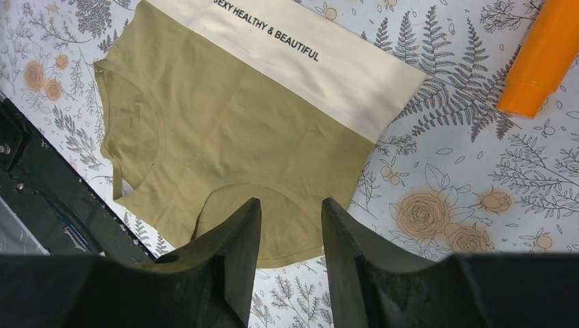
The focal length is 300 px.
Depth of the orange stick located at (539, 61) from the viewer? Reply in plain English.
Estimated at 0.198m.
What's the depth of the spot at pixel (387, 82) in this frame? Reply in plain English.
Its depth is about 0.253m.
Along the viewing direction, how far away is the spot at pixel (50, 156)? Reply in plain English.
Maybe 0.389m.
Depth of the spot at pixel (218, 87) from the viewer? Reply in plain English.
The depth is 0.305m.
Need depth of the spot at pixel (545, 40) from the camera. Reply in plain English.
0.197m from the camera.
